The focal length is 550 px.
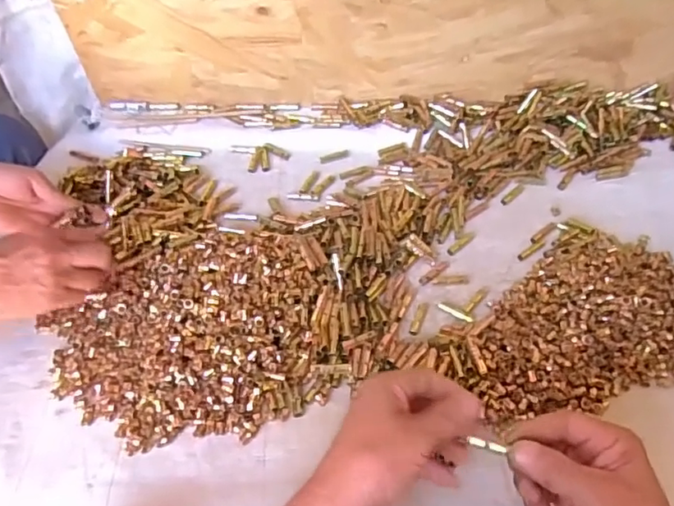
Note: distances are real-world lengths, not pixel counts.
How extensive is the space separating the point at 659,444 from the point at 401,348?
0.247m

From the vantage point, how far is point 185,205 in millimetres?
693

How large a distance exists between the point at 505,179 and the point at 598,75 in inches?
8.70

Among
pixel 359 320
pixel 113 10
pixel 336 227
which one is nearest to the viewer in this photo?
pixel 359 320

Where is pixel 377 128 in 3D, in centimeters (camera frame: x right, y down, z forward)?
(5.8, -17.6, 77.8)

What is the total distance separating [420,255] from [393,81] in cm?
28.4

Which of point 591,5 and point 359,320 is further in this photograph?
point 591,5

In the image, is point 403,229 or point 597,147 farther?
point 597,147

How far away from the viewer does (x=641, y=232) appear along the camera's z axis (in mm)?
636

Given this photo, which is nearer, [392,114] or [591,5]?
[591,5]

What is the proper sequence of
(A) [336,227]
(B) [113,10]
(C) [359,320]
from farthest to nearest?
1. (B) [113,10]
2. (A) [336,227]
3. (C) [359,320]

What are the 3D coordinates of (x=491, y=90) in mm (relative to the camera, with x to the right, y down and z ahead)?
(219, -228, 765)

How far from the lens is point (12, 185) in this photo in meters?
0.653

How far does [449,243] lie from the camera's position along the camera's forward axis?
2.109ft

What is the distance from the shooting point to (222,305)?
556 millimetres

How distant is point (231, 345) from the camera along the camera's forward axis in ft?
1.735

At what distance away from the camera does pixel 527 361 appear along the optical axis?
0.522 m

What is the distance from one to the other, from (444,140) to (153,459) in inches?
20.62

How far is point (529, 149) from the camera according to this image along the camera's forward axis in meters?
0.730

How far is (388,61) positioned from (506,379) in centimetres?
45.6

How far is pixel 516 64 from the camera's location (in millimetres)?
734

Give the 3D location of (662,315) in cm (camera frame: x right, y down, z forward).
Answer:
(32.3, 6.1, 52.6)

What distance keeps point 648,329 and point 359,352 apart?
0.285 metres
